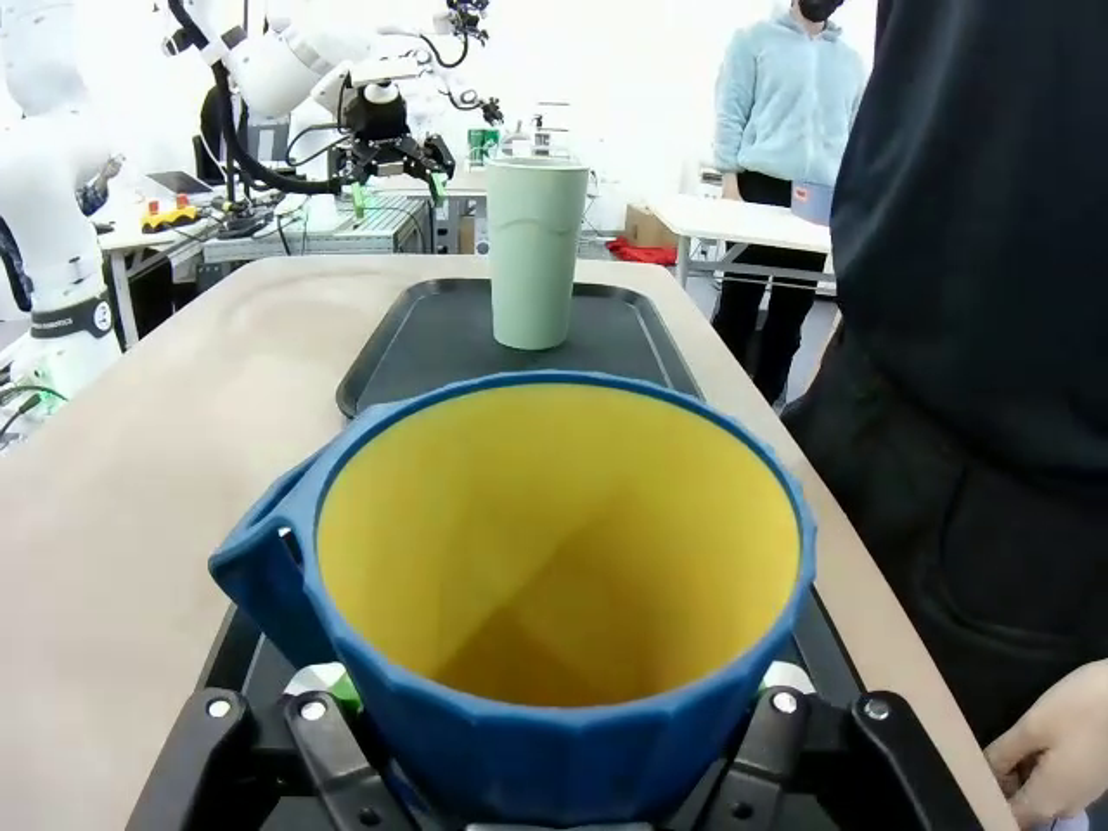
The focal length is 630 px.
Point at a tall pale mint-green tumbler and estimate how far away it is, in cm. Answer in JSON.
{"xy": [537, 194], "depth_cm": 46.7}
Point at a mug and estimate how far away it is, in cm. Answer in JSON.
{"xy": [551, 570], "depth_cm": 13.7}
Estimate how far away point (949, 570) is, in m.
0.320
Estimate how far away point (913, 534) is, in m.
0.346
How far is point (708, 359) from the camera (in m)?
0.549
